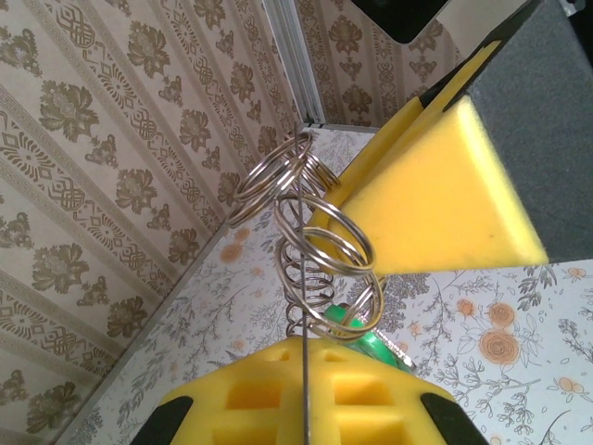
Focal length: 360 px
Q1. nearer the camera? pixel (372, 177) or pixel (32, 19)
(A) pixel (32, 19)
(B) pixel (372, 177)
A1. (B) pixel (372, 177)

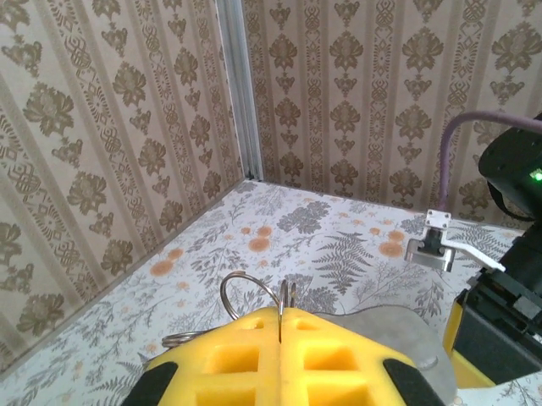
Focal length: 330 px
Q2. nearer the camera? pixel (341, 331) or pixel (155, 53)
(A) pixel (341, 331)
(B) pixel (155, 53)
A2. (A) pixel (341, 331)

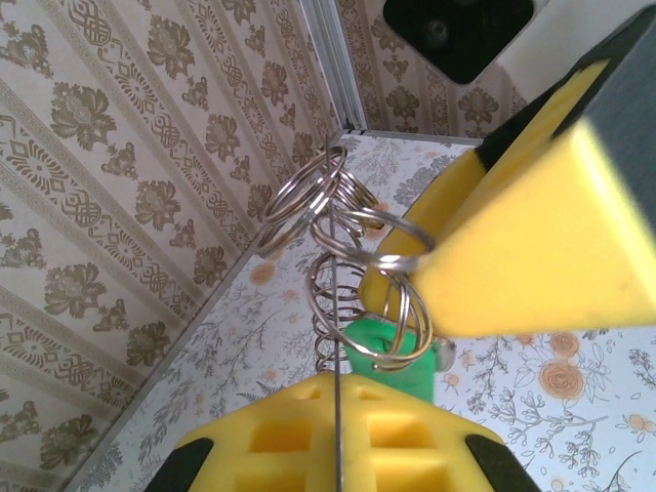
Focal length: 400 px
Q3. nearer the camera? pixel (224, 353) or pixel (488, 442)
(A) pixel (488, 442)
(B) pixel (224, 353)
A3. (A) pixel (488, 442)

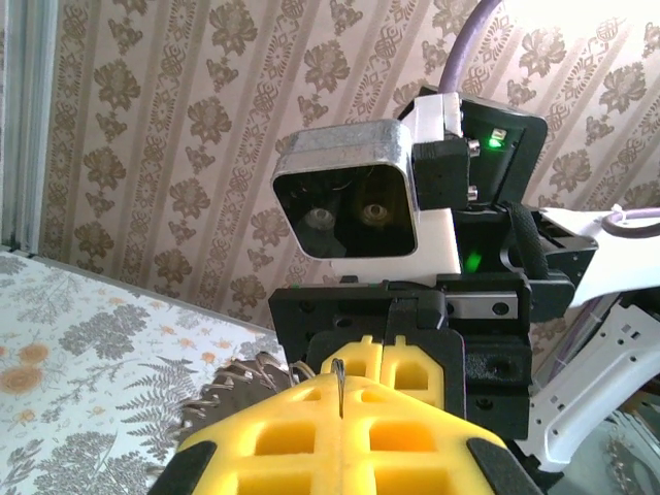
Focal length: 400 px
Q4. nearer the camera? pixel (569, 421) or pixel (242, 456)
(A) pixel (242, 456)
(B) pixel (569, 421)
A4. (A) pixel (242, 456)

